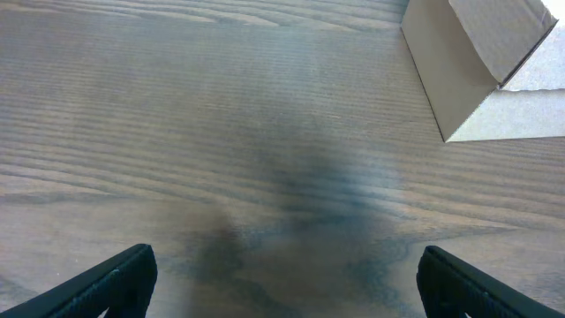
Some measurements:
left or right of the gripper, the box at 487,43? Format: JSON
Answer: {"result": "right"}
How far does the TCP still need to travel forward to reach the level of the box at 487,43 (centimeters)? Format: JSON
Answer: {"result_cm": 10.0}
